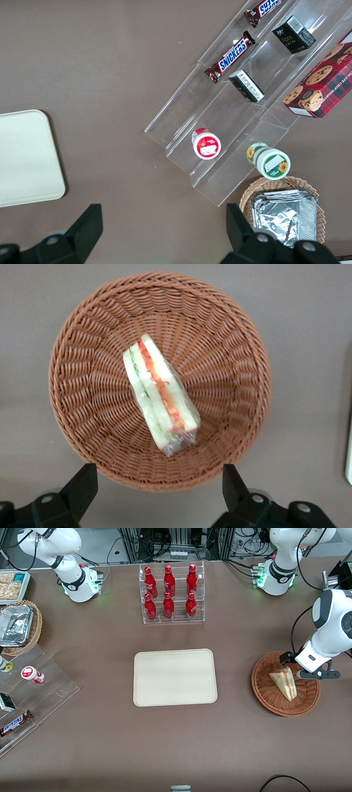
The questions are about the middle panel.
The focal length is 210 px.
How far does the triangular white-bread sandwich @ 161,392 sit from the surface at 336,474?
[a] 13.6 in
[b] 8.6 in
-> a
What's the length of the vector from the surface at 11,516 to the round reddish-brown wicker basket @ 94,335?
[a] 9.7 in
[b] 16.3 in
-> a
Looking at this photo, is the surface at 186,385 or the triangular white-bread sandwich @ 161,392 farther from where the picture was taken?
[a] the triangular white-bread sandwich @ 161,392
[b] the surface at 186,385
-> b
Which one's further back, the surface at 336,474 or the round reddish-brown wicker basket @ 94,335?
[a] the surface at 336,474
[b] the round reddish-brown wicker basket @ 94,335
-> a
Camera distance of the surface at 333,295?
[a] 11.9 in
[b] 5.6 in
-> a
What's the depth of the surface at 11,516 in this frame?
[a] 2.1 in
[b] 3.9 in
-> b
